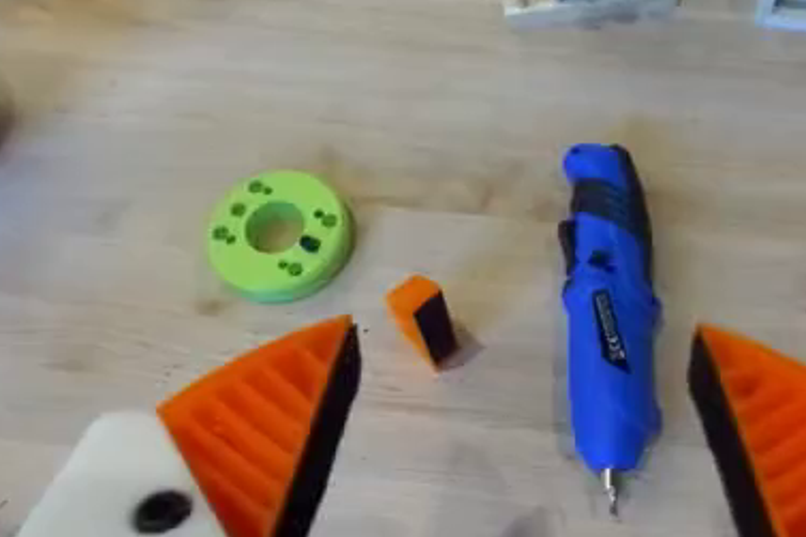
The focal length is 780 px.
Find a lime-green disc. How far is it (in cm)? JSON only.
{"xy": [281, 229], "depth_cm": 50.8}
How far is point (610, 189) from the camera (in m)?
0.47
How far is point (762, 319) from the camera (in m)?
0.47
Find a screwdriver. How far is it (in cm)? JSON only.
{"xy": [606, 229], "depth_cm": 46.0}
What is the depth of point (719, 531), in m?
0.42
